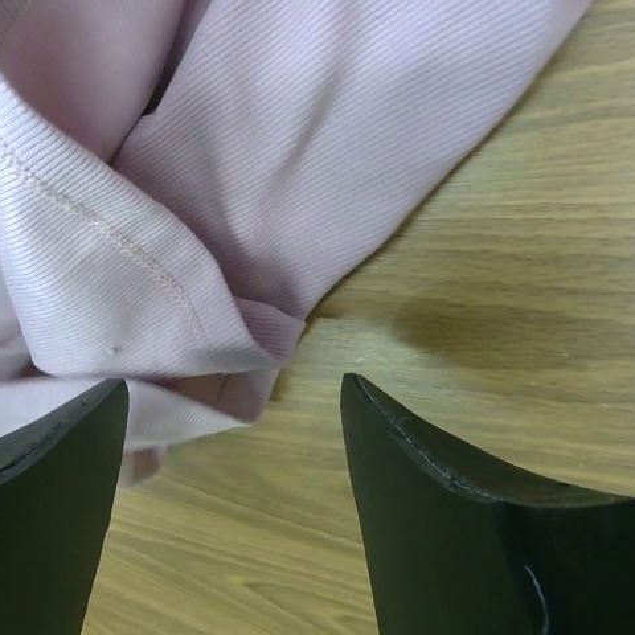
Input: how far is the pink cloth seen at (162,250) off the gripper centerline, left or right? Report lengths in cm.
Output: left by 1.9 cm
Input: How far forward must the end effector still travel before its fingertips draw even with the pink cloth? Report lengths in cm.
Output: 2.7 cm
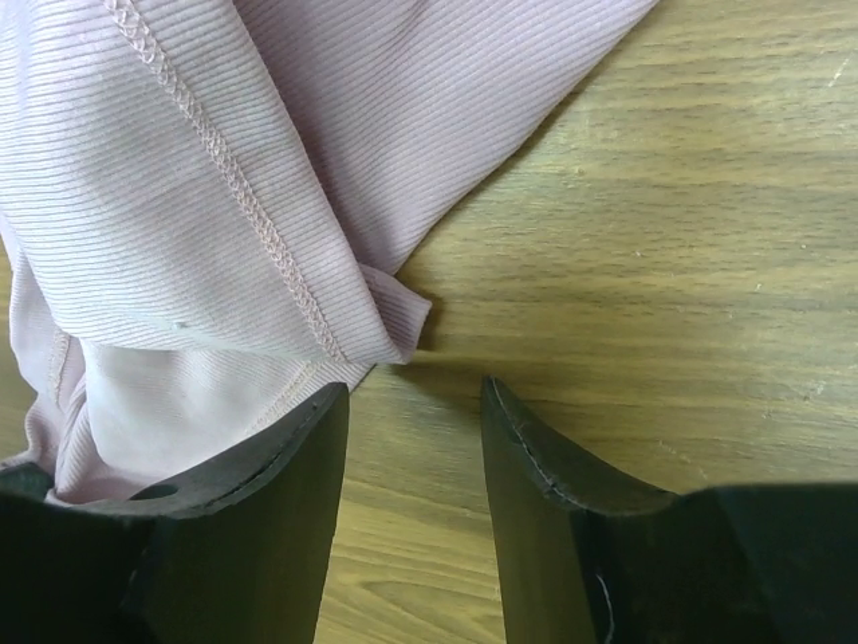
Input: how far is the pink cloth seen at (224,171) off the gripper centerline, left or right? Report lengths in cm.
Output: left by 4.1 cm
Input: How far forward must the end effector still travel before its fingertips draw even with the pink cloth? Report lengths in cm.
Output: 2.2 cm
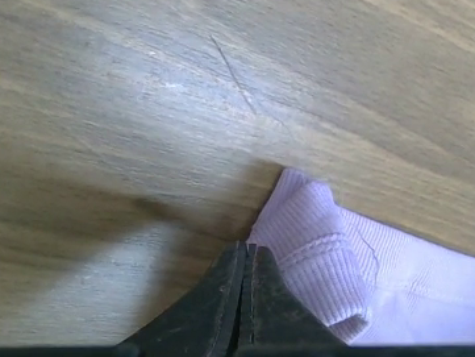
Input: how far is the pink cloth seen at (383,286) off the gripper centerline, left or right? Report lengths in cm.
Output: right by 5.5 cm
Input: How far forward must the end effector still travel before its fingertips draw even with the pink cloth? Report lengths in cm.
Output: 2.7 cm
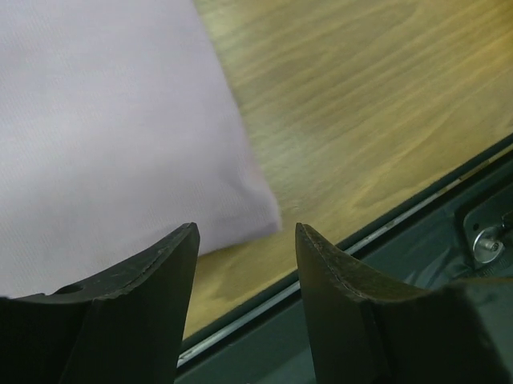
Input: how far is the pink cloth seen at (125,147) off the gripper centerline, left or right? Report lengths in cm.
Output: left by 6.1 cm
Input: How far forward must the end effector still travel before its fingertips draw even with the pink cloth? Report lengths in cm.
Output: 3.7 cm
